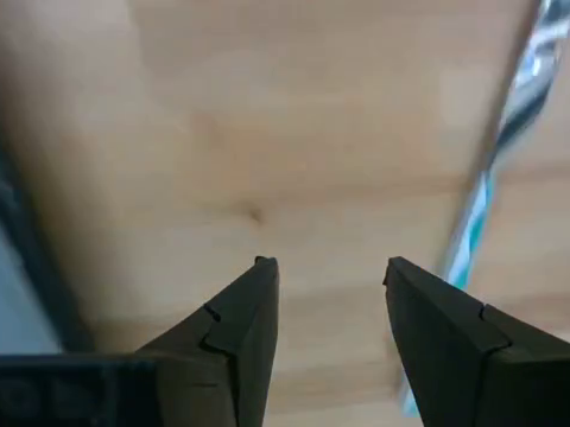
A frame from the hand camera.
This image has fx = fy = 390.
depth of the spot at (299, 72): 6 inches
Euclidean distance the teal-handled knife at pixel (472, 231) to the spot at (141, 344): 7 inches
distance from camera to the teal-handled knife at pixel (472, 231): 7 inches
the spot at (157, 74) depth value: 6 inches
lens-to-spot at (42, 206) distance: 7 inches
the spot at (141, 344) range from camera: 8 inches
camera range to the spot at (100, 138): 7 inches
